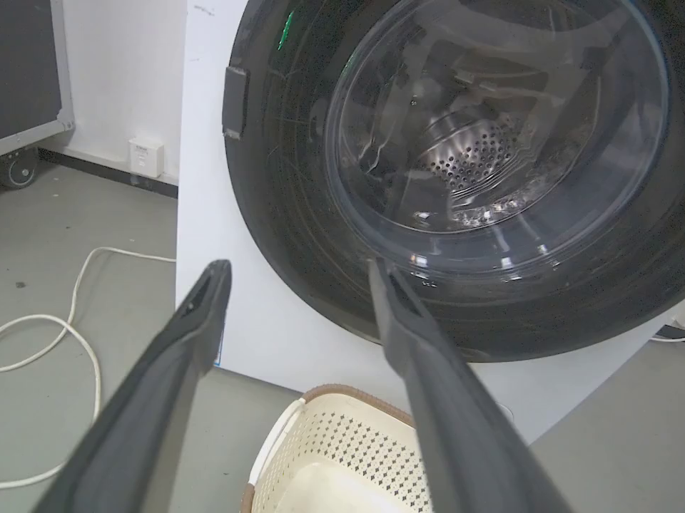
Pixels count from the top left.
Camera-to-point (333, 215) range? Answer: 15.8 inches
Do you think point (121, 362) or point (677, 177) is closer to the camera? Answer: Point (677, 177)
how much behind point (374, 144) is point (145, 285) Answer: 13.0 inches
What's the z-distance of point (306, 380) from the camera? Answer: 22.6 inches
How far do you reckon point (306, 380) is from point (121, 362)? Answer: 12.7 inches
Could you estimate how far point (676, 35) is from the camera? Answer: 10.9 inches
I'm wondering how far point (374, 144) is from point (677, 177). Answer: 10.8 inches
